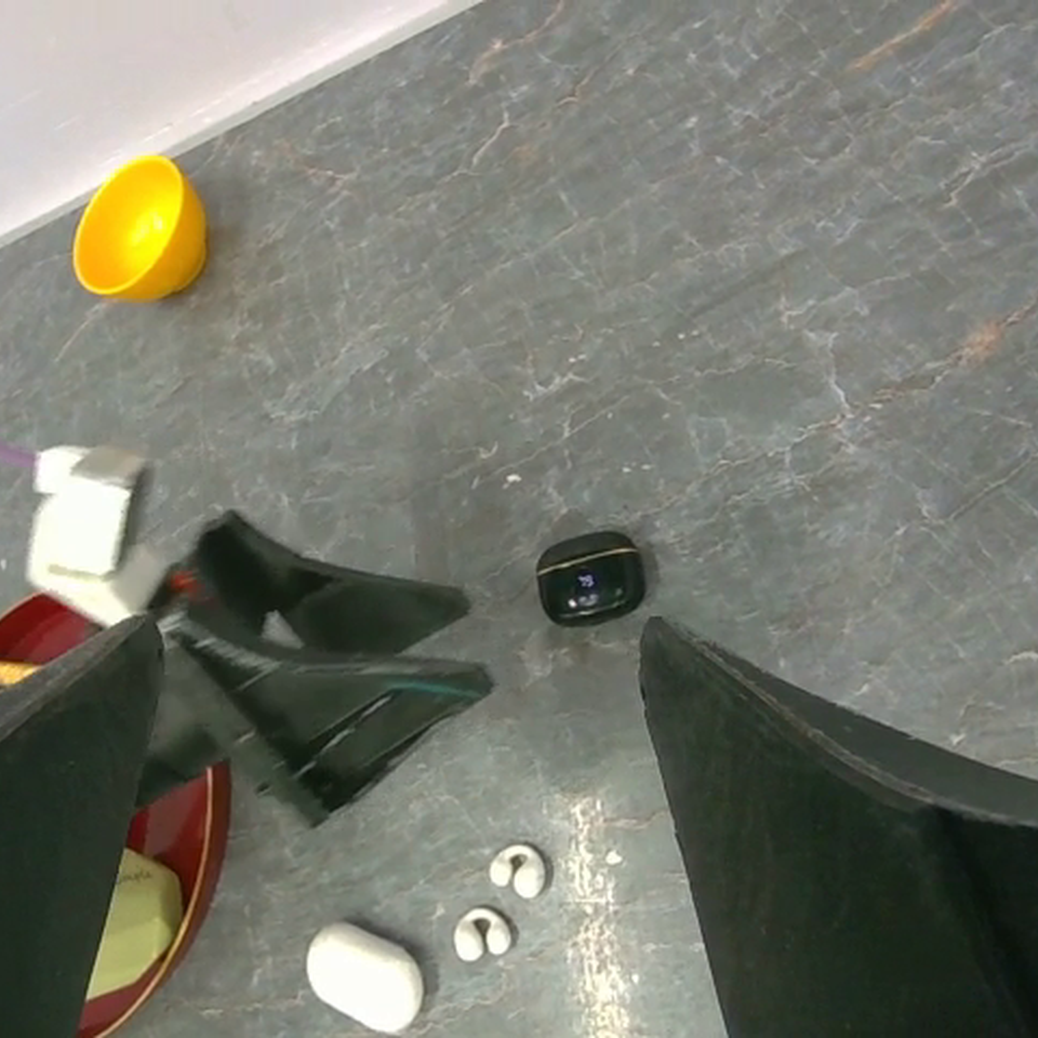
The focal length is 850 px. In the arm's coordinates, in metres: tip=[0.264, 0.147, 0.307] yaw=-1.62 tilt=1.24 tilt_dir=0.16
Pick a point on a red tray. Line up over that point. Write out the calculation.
Red tray: at (180, 831)
Spot straight below the gripper: (728, 732)
Error right in the picture ≈ -0.333 m
Error up in the picture ≈ -0.048 m
Picture right, in the arm's axes = (cos(yaw), sin(yaw)) = (cos(-1.62), sin(-1.62)) = (-0.049, -0.999)
Picture up, in the arm's axes = (-sin(yaw), cos(yaw)) = (0.999, -0.049)
Move = error right × picture right + error up × picture up = -0.333 × (-0.049, -0.999) + (-0.048) × (0.999, -0.049) = (-0.032, 0.335) m
New position = tip + move = (0.264, 0.147) + (-0.032, 0.335) = (0.232, 0.482) m
Distance to move = √((-0.032)² + 0.335²) = 0.337 m
Lined up to begin with (within 0.02 m)? 0.337 ≥ 0.02, so no
